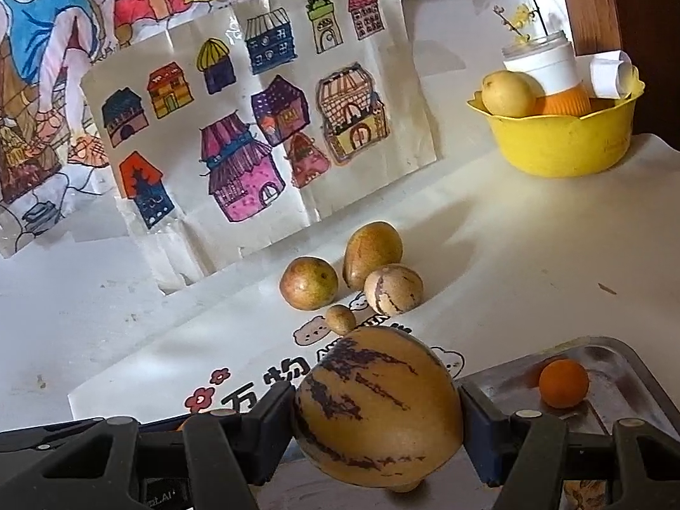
1. If the orange seen at [562, 385] were pushed toward the left edge of the photo, would it get horizontally farther from the small brown fruit seen at [309, 285]?
no
2. To push the orange seen at [562, 385] off the nearer of the photo's left and right edges, which side of it do I poke, right or left?
left
3. Going by the picture, should the yellow bowl seen at [545, 144] be shifted right or left to make it less off-centre?
left
